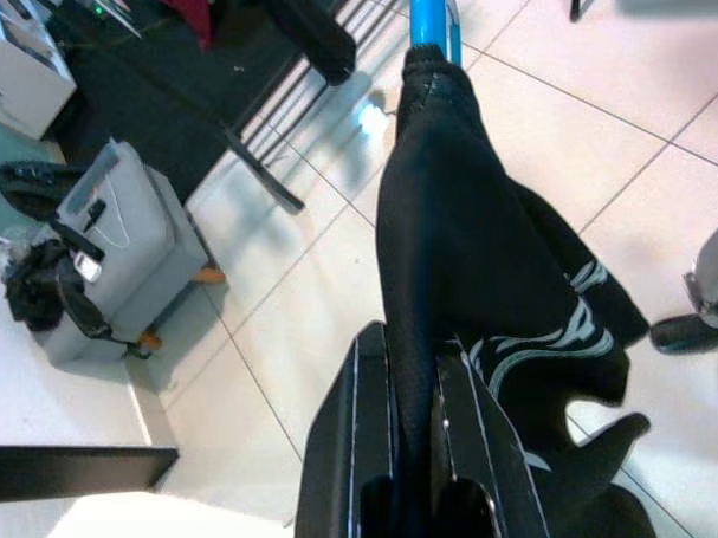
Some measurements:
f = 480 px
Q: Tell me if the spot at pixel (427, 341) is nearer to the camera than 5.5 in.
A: Yes.
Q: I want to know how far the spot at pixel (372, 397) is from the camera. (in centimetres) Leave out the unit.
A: 7.5
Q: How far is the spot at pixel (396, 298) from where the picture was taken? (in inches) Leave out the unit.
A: 3.4
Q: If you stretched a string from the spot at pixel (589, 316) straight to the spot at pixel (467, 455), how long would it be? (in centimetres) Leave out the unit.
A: 11.7
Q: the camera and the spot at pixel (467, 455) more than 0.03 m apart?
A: Yes.
